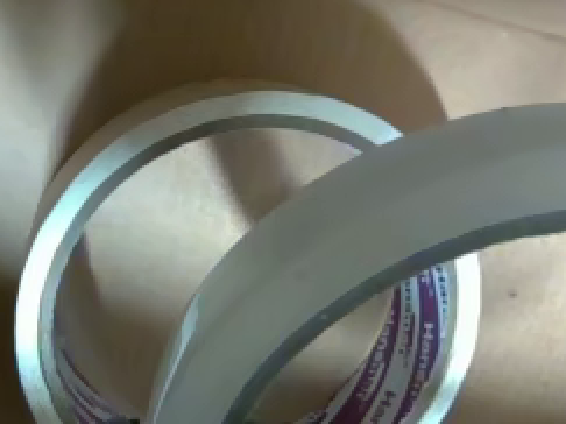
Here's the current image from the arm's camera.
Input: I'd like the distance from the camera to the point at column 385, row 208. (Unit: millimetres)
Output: 76 mm.
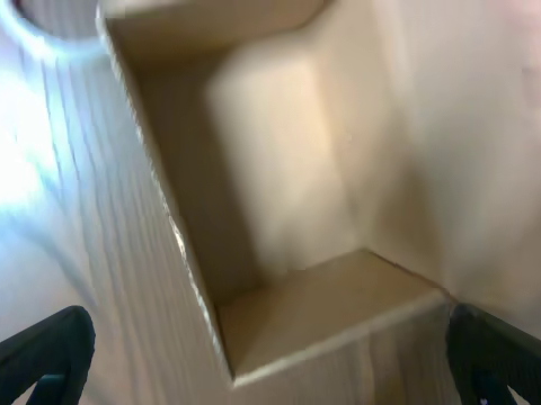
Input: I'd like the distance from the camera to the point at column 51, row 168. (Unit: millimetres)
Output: 248 mm.
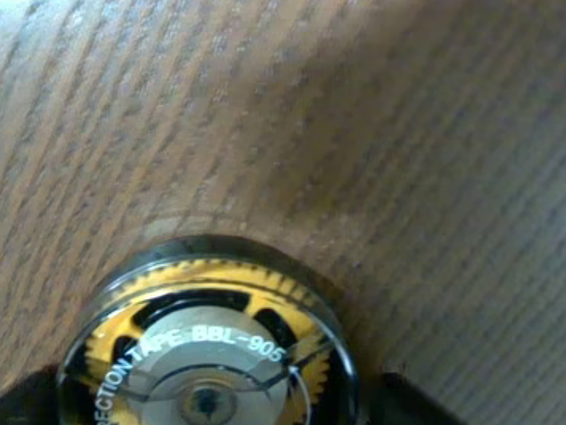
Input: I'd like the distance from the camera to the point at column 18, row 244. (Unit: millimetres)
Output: 79 mm.
